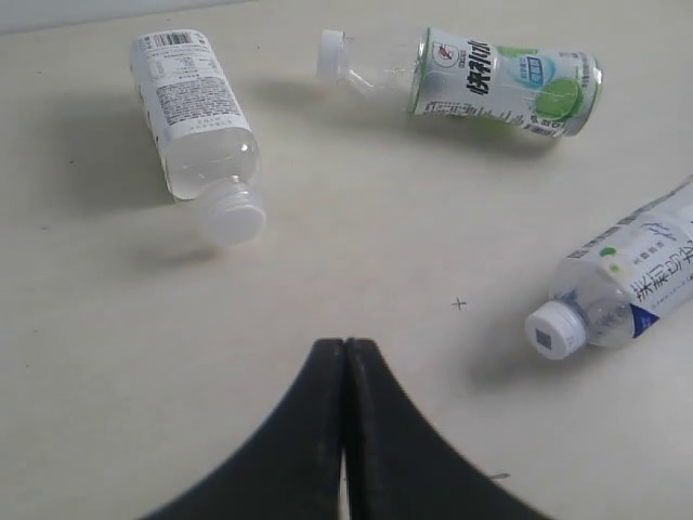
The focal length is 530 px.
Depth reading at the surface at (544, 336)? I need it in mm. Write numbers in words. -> Three hundred thirteen millimetres
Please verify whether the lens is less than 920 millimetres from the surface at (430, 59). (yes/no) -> Yes
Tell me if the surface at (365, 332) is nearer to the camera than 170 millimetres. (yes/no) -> No
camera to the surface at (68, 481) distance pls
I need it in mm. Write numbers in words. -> Two hundred sixty-seven millimetres
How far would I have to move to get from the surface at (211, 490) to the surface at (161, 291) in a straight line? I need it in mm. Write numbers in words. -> Two hundred eighty-eight millimetres
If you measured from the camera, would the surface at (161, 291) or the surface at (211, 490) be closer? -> The surface at (211, 490)
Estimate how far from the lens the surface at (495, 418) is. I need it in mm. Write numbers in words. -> Three hundred eleven millimetres
